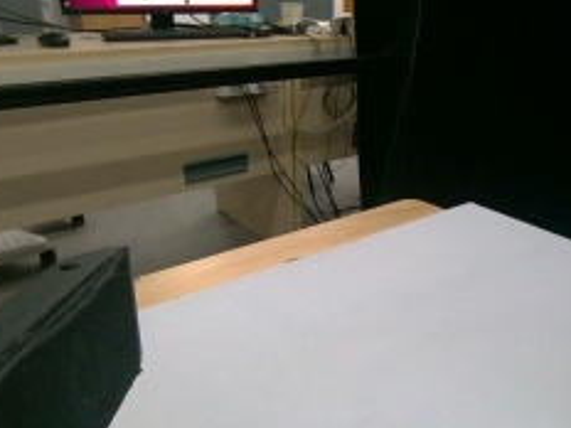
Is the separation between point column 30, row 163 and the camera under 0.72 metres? nope
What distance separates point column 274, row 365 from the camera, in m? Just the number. 0.39
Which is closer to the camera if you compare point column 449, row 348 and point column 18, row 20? point column 449, row 348
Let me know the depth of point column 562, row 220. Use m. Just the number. 1.26
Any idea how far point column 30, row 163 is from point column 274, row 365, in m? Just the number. 1.21
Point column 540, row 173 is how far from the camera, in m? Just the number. 1.31
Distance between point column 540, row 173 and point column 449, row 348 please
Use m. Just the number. 1.07
